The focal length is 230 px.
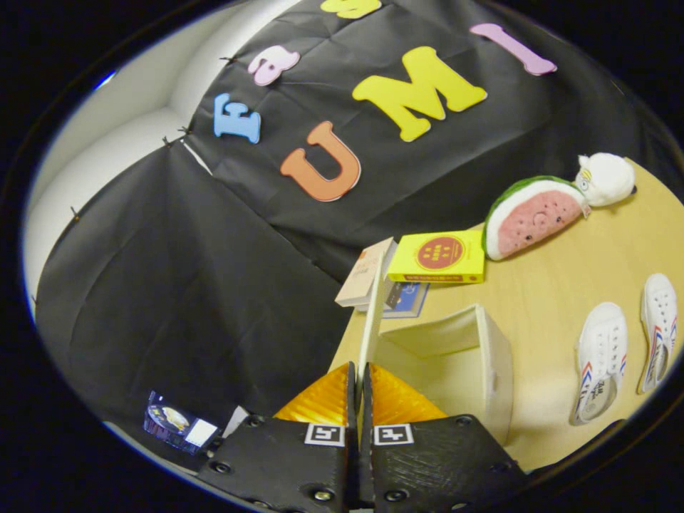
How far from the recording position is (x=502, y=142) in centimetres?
50.9

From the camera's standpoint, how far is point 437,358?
1.325ft

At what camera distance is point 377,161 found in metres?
0.77

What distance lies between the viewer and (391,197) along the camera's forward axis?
0.84 meters

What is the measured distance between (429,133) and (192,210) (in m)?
1.11

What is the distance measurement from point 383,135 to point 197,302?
1090 mm

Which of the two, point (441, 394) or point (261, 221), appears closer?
point (441, 394)

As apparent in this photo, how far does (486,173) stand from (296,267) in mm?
959

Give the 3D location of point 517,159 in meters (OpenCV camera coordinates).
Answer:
(0.558, -0.375, 0.515)

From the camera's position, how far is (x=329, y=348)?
1.07 meters

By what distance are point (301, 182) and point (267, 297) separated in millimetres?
624

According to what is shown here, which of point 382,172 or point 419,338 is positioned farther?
point 382,172

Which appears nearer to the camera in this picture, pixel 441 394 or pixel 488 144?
pixel 441 394

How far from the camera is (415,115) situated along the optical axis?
59.5cm

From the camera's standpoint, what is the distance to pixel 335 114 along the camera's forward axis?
70.8 cm

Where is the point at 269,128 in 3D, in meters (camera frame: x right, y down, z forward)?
(-0.346, -0.660, 0.847)

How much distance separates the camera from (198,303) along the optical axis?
2.859ft
